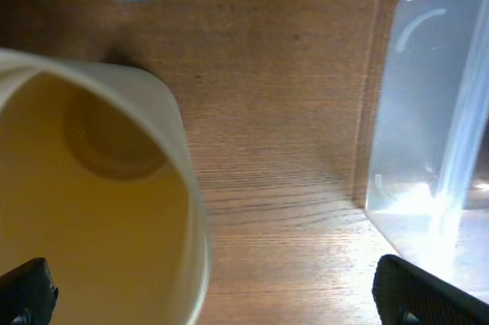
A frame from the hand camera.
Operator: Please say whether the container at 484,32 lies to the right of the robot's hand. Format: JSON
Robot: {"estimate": true}
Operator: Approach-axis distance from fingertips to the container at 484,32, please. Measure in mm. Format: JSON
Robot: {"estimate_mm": 72}
